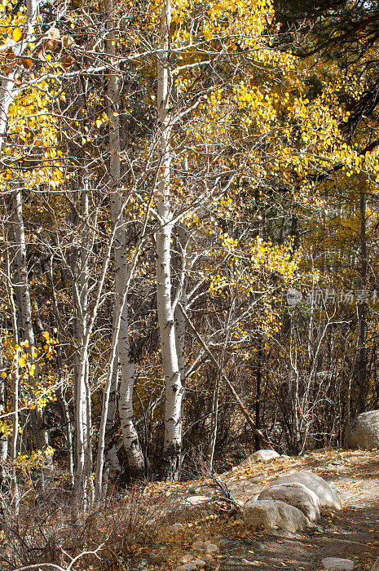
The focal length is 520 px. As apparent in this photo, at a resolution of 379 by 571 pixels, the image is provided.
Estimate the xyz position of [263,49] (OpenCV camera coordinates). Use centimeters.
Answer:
(98, -313, 697)

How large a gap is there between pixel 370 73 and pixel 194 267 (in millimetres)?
5158

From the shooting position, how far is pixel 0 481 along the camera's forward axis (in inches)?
298

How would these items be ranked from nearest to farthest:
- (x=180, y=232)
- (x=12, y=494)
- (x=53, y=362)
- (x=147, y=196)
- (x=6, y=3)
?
(x=6, y=3)
(x=12, y=494)
(x=147, y=196)
(x=180, y=232)
(x=53, y=362)

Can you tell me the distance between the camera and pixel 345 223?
1300 centimetres

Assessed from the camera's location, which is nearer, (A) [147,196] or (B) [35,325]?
(A) [147,196]

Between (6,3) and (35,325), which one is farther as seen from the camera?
(35,325)

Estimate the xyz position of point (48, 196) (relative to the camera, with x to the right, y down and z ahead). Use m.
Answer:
(-2.31, -1.46, 8.64)

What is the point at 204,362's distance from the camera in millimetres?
9711

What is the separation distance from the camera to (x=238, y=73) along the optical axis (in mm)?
8937

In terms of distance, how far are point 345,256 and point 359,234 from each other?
1.08m

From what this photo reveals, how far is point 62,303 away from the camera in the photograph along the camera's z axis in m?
11.3

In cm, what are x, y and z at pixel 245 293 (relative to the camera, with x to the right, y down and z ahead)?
(111, 15, 1029)

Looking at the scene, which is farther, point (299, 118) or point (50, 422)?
point (50, 422)

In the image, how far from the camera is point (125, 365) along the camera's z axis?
306 inches

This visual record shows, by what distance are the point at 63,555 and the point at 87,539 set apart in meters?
0.34

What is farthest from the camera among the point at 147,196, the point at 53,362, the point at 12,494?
the point at 53,362

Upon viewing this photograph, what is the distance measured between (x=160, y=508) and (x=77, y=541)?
1.12 m

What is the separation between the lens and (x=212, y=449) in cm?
750

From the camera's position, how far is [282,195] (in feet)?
30.9

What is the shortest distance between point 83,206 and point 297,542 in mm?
4734

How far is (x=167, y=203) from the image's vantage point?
7.48m

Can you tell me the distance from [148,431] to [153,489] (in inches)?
170
